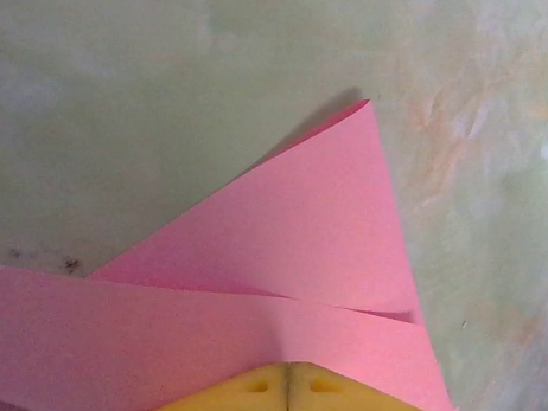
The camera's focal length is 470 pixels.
Prompt: In this image, is the spot at pixel 375,135 over 2 inches away from the camera?
Response: Yes.

Prompt: What's the camera depth reading for the spot at pixel 254,55?
Response: 3 inches.

Prompt: Tell me the distance from the viewpoint to the spot at pixel 507,390.
Response: 7 inches.

Prompt: please estimate depth for the spot at pixel 119,233
Response: 3 inches.

Prompt: distance camera the spot at pixel 472,62
Response: 5 inches.

